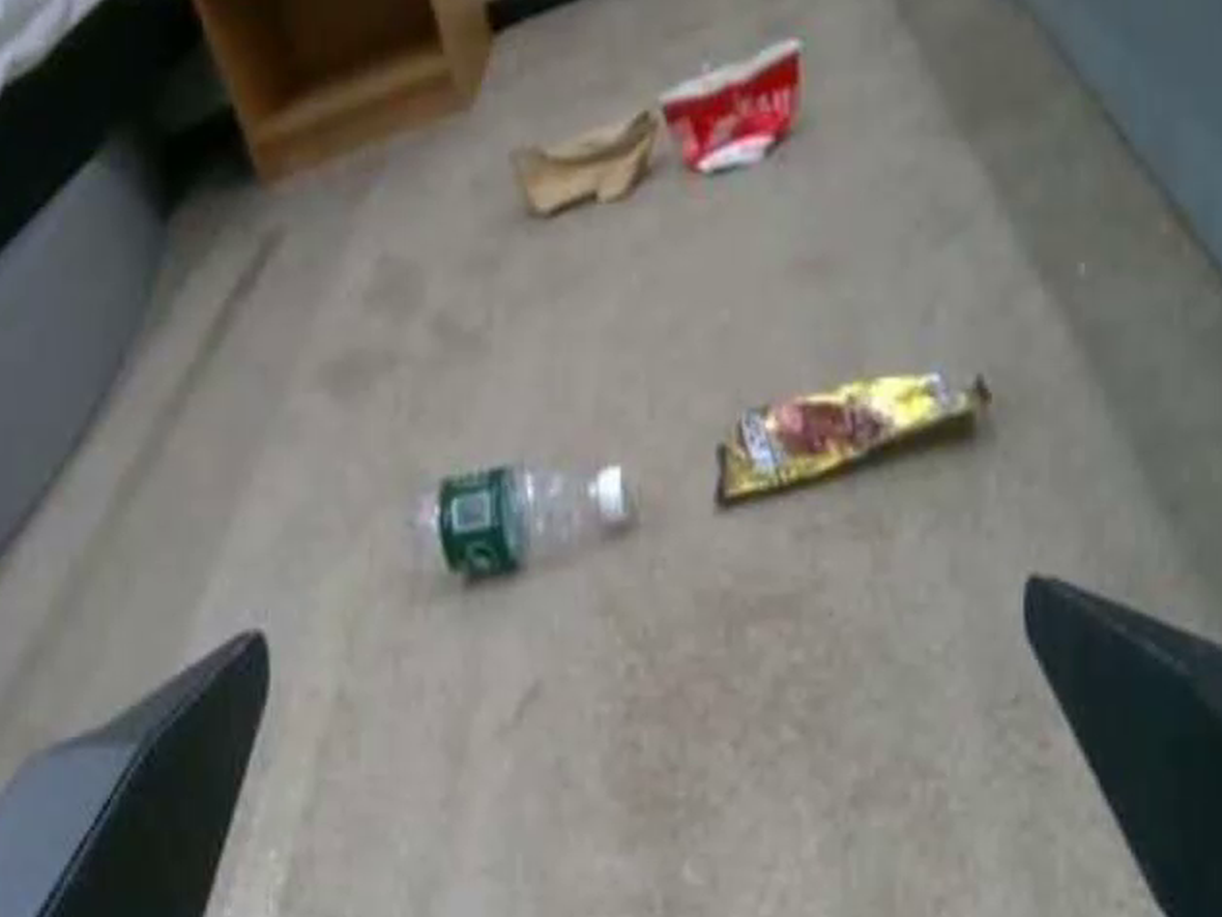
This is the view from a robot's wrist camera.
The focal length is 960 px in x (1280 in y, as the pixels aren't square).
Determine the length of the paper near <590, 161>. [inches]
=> close to 6.7 in
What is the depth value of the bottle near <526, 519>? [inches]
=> Maybe 30.1 in.
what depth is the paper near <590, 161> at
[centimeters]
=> About 119.7 cm from the camera.
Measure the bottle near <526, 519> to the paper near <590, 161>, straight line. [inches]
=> approx 21.7 in
